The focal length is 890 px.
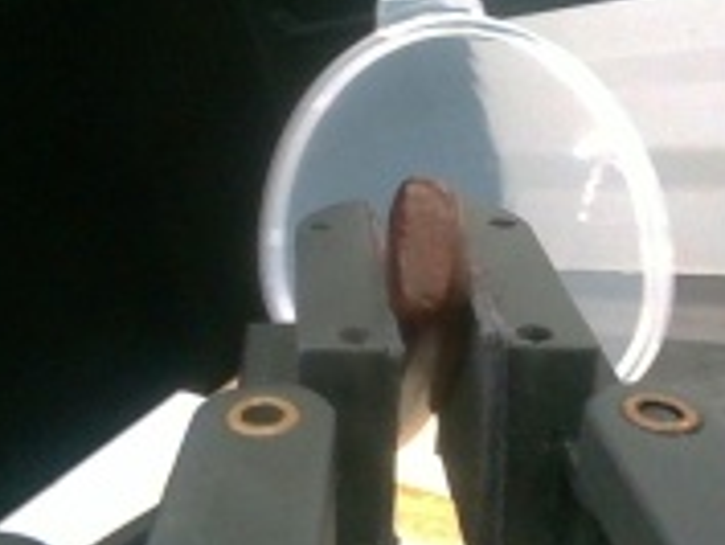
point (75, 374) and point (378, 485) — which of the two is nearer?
point (378, 485)

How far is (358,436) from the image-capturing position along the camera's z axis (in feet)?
0.27

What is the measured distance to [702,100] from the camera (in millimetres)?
1798

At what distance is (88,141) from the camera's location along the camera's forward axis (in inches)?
54.34

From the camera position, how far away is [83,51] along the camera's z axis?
1.36 metres

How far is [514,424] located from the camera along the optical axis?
8.0 centimetres

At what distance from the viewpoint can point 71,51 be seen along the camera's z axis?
134.7cm

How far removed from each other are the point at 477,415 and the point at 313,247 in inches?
1.13

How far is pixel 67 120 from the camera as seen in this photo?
4.439 feet

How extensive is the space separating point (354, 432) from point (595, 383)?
0.86 inches

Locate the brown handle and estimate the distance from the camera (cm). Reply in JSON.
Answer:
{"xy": [423, 252], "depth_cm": 9.5}

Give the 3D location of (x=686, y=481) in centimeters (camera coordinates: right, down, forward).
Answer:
(2.3, 1.5, 6.5)

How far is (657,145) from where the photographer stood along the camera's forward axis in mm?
1900

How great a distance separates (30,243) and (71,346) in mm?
178

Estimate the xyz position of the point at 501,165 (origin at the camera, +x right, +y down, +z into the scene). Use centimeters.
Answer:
(4.4, -3.4, 28.3)

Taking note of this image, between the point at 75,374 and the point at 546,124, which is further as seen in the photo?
the point at 75,374

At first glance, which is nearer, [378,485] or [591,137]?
[378,485]

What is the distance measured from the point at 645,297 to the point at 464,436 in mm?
173
